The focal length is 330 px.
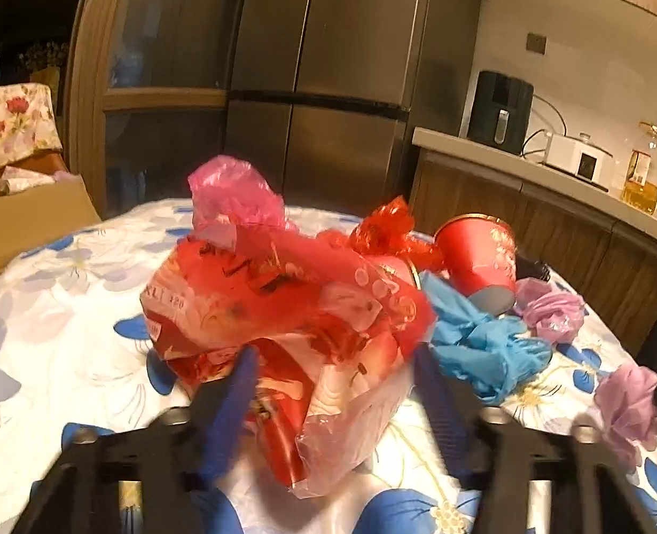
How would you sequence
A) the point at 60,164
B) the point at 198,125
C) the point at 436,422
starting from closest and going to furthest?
the point at 436,422
the point at 60,164
the point at 198,125

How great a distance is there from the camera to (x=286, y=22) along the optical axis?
851mm

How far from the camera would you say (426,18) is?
682mm

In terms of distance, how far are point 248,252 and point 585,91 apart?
1.513 m

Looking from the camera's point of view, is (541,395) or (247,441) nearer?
(247,441)

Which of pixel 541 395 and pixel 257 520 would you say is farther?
pixel 541 395

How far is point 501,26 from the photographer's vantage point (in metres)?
1.001

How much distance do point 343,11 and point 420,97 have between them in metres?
0.347

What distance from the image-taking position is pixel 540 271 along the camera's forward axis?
1.003 ft

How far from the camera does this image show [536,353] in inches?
7.88

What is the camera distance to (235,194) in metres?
0.233

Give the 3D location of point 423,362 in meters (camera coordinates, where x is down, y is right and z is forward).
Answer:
(0.031, 0.031, 0.101)

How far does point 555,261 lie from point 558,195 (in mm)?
186

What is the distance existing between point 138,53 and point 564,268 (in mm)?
1480

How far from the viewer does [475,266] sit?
0.261 metres

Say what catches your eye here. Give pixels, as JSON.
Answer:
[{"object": "floral cover", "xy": [5, 135]}]

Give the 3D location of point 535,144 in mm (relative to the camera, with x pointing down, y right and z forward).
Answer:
(-490, 819, 1060)

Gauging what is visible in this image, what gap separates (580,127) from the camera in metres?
0.965
